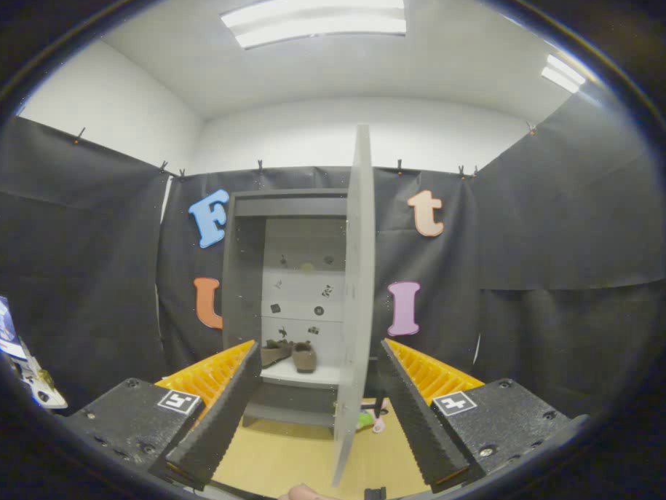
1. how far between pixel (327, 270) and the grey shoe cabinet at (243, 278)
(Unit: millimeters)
Roughly 329 millimeters in a straight line.
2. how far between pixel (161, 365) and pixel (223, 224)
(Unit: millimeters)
Roughly 1068 millimeters in a straight line.
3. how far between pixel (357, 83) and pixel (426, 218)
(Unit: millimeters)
Roughly 1704 millimeters in a straight line.
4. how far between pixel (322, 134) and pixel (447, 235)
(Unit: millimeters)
Roughly 1388 millimeters in a straight line.
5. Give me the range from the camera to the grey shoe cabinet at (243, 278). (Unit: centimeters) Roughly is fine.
Looks like 75 centimeters.
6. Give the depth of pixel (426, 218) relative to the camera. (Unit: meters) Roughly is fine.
1.16 meters.
